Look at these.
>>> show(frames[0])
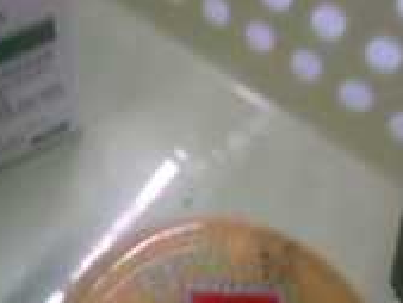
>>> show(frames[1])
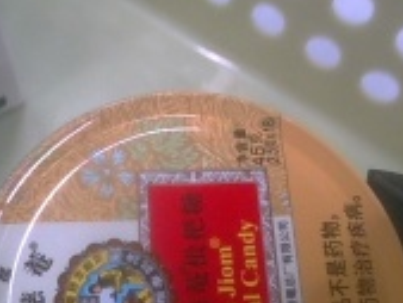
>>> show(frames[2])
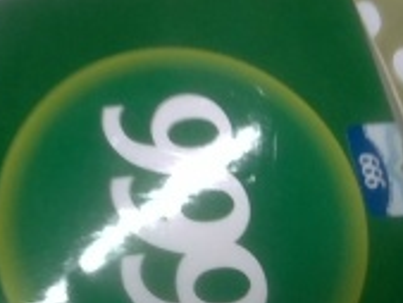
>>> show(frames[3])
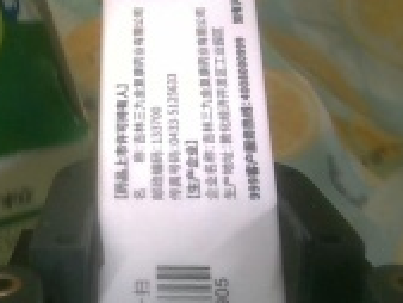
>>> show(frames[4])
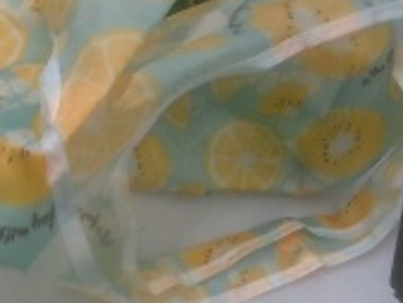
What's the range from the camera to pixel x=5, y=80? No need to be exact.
23 cm
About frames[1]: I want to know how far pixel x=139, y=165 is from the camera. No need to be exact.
8 cm
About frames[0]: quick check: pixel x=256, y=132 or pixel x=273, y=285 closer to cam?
pixel x=273, y=285
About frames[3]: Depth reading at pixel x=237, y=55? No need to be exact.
10 cm
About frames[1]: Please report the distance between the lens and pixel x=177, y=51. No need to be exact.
15 cm
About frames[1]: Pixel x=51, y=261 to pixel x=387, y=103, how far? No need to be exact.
9 cm
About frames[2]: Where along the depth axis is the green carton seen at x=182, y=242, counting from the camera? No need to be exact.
7 cm
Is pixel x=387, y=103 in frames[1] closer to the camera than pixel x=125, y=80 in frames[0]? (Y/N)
Y
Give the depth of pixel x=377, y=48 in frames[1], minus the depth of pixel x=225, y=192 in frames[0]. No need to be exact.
-3 cm
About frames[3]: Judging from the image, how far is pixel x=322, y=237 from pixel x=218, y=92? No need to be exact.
3 cm
